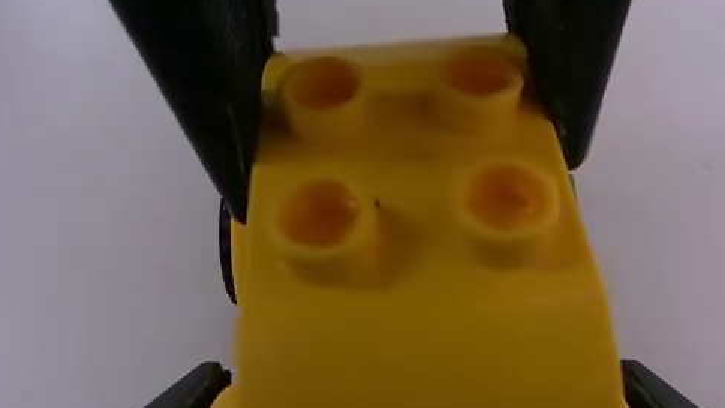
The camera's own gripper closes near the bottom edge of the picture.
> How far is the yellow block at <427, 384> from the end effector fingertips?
0.045 m.
